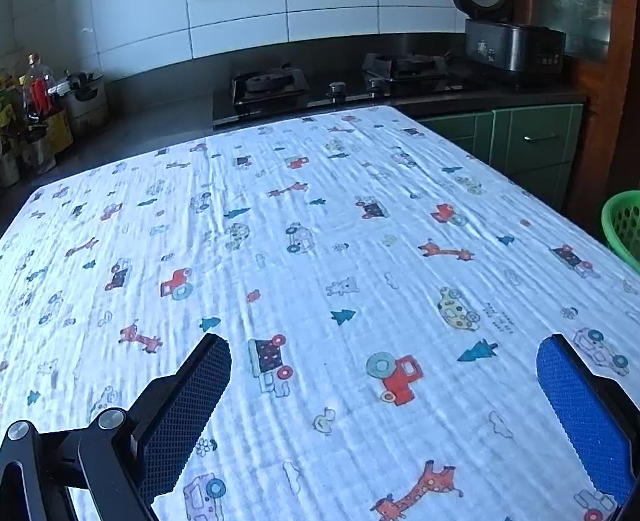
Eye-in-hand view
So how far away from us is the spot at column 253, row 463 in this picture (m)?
0.205 m
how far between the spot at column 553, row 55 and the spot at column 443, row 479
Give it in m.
1.154 m
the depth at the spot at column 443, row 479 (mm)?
181 mm
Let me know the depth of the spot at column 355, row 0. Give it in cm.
107.8 cm
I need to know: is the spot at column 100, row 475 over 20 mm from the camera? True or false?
True
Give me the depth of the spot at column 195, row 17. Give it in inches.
39.1 in
